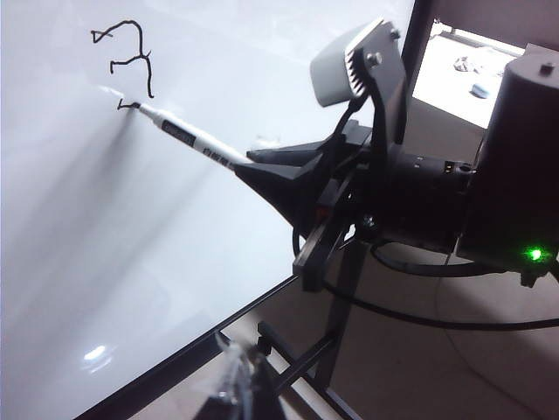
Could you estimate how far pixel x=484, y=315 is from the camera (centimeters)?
150.4
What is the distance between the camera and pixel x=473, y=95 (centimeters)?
117.2
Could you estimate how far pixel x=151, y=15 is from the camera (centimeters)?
28.9
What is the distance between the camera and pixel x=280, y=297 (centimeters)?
152.2
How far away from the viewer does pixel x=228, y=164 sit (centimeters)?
29.5
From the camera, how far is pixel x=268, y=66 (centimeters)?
38.8
